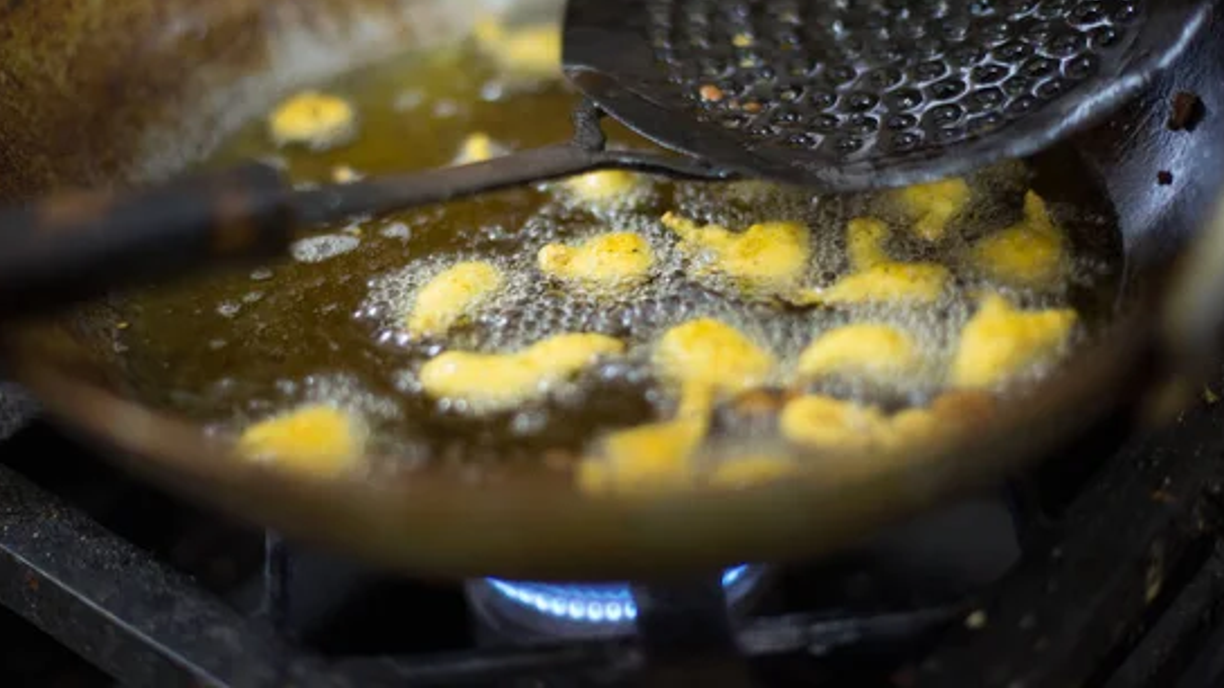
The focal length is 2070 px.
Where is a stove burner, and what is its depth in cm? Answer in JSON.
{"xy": [579, 605], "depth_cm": 61.2}
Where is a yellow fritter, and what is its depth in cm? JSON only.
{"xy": [514, 369], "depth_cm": 62.4}
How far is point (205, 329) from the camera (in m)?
0.671
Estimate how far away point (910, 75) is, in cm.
66.5
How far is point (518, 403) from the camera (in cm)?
61.9
